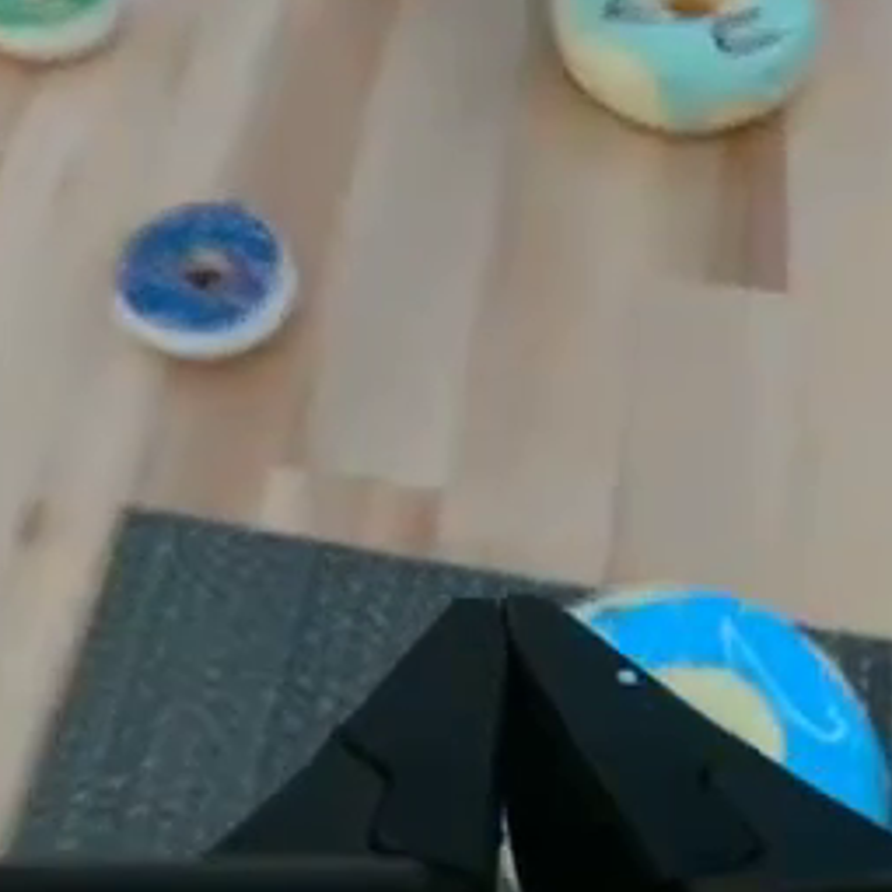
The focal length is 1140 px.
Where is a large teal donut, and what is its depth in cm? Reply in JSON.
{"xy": [687, 64], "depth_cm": 33.6}
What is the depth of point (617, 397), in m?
0.306
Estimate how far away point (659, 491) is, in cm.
29.1
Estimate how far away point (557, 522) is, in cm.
28.7
